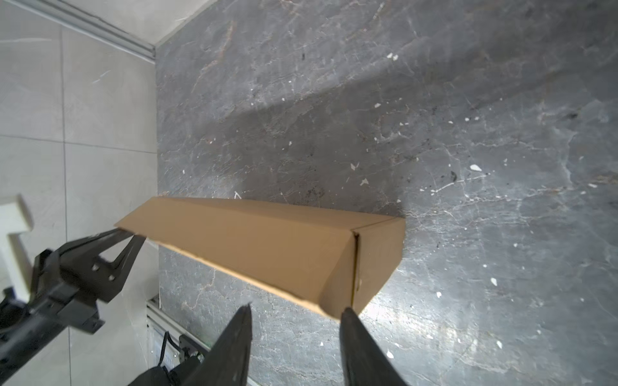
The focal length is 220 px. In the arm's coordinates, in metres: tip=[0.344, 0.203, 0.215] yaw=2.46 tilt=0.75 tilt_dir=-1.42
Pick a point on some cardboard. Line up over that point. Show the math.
Cardboard: pixel (320, 256)
Going straight down, the gripper lands at: (307, 310)
Offset right in the picture ≈ -0.004 m
Offset up in the picture ≈ 0.019 m
Picture right, in the arm's axes = (cos(yaw), sin(yaw)) = (cos(2.46), sin(2.46)) = (-0.777, 0.630)
Picture up, in the arm's axes = (-sin(yaw), cos(yaw)) = (-0.630, -0.777)
Move = offset right × picture right + offset up × picture up = -0.004 × (-0.777, 0.630) + 0.019 × (-0.630, -0.777) = (-0.009, -0.017) m
New position = tip + move = (0.344, 0.203) + (-0.009, -0.017) = (0.335, 0.186) m
Distance to move = √((-0.009)² + (-0.017)²) = 0.019 m
Lined up to begin with (within 0.02 m)? 0.019 < 0.02, so yes
